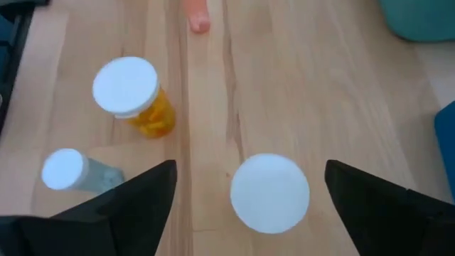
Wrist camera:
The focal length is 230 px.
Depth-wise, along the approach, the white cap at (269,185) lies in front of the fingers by 1.5cm.
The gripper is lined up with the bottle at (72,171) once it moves 10.8cm left and 1.9cm down.
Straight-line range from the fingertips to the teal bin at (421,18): 21.9cm.
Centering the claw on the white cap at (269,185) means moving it 1.2cm right and 2.0cm down.
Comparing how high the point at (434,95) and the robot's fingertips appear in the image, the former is higher.
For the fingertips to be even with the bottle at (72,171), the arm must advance 2.7cm.
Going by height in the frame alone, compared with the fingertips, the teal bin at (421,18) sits higher.
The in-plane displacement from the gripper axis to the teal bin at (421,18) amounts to 16.0cm right and 7.6cm up.
